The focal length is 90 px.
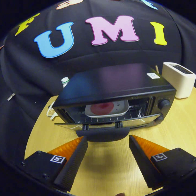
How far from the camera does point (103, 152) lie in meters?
0.234

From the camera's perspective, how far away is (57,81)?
68.8cm

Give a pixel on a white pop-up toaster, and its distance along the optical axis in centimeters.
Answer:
(179, 79), 26.7 centimeters

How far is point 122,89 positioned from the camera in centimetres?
19.9

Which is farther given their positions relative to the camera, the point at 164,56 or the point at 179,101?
the point at 164,56

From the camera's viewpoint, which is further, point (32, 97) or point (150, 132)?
point (32, 97)

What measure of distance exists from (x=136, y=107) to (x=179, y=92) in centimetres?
27.7

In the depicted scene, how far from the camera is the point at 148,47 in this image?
1.718 feet

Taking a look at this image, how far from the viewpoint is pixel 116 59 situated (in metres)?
0.605

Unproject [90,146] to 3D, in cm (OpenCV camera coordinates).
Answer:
(-3.0, 18.8, 26.5)

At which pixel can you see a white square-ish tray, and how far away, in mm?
[120,107], 276 mm

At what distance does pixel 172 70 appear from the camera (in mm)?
296

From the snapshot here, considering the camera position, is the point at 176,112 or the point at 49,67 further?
the point at 49,67

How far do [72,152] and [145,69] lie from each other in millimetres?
326

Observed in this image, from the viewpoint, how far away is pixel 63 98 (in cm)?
23.4

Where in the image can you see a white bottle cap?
(65, 81)

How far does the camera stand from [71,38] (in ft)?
1.585

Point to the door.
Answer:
(106, 124)

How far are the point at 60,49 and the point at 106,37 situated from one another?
34.5 cm

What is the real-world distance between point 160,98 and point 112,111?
0.151 m

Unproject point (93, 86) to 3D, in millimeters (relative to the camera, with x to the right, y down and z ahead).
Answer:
(-12, -37, 244)
